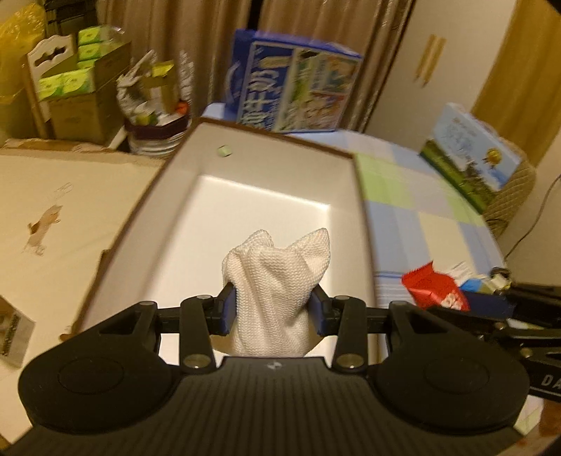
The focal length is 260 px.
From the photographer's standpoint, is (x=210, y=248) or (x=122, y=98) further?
(x=122, y=98)

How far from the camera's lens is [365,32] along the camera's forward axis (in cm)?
104.7

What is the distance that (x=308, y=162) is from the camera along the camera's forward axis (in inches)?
15.34

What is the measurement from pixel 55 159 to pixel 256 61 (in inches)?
35.84

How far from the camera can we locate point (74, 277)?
1.684 ft

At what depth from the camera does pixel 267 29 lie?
110.4 cm

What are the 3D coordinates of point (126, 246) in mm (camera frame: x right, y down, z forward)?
(-136, 22, 212)

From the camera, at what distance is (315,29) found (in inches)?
42.84

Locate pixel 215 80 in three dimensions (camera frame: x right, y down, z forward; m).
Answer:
(-0.345, -0.832, 1.351)

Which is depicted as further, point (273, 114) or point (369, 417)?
point (273, 114)

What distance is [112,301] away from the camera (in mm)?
197

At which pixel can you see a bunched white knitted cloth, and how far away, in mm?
(276, 276), 127 mm

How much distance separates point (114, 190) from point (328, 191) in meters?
0.677

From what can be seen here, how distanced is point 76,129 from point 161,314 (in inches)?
43.70

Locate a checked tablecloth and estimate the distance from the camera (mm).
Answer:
(420, 196), 552 mm

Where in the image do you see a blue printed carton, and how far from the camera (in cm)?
[294,87], 48.9 cm

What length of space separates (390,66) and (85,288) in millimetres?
1652

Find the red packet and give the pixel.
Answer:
[433,289]

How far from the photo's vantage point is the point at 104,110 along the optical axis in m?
0.814

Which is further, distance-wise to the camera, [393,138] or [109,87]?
[393,138]

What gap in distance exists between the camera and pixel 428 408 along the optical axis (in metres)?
0.037
